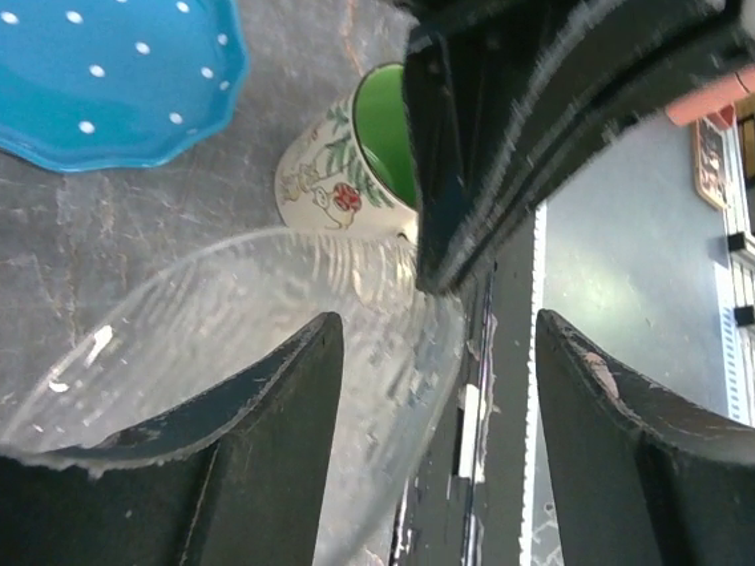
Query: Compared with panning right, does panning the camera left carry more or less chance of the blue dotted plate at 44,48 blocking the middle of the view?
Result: more
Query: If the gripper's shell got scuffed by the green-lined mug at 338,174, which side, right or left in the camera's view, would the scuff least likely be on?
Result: right
